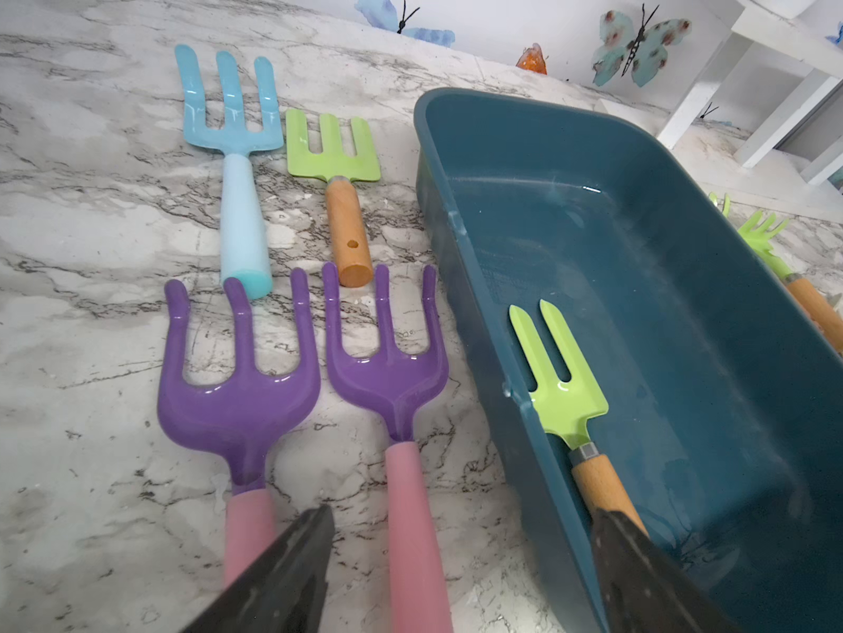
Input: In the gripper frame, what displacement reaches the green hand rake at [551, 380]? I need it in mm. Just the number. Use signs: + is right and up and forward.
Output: (60, -48, 128)
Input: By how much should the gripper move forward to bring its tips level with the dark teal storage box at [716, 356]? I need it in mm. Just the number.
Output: 184
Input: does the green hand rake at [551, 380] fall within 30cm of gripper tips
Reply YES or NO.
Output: YES
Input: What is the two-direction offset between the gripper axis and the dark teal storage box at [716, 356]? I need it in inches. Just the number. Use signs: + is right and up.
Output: (8.3, -2.6)
